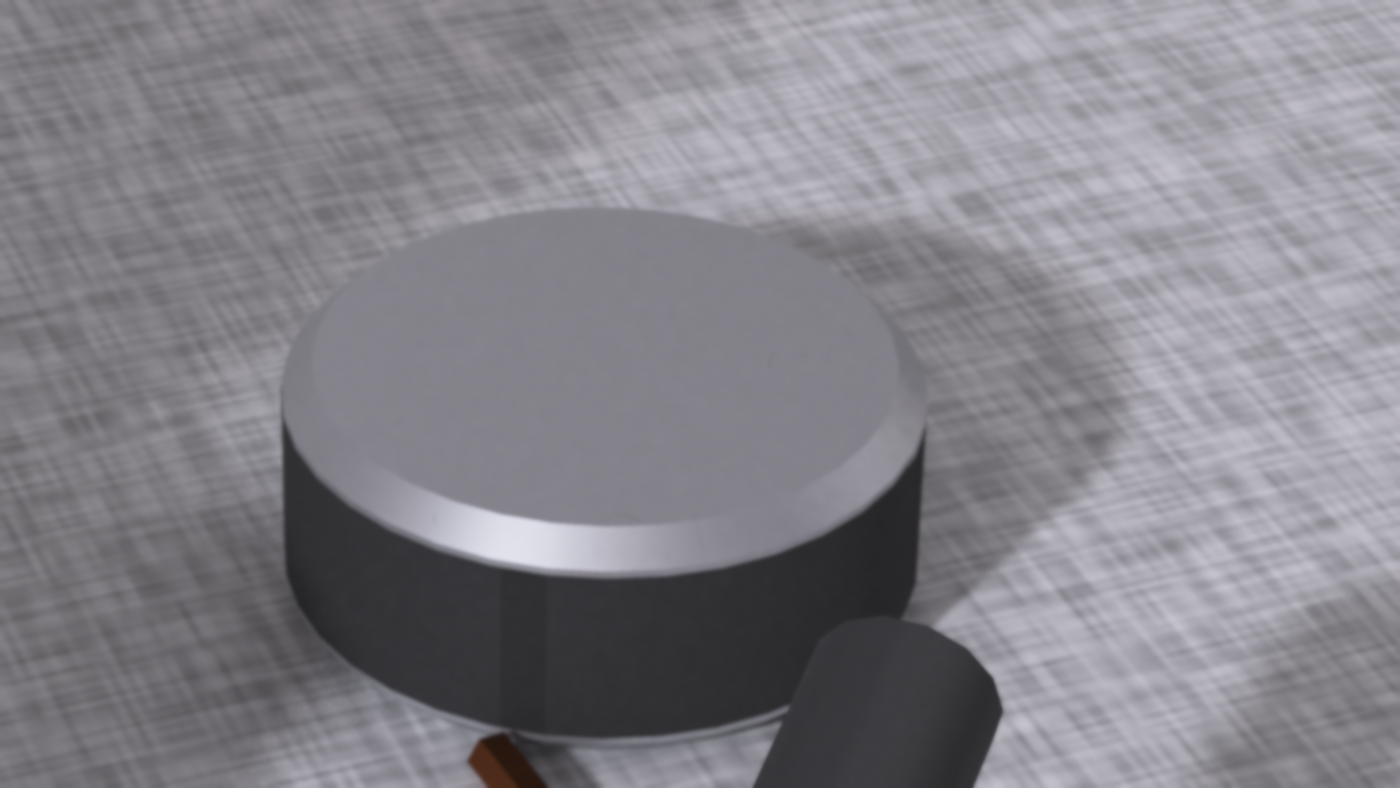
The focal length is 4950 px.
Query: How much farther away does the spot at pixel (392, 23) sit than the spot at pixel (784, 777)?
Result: approx. 27.5 cm
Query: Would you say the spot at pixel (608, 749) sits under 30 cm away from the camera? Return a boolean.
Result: false
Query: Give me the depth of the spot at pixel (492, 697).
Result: approx. 62.8 cm
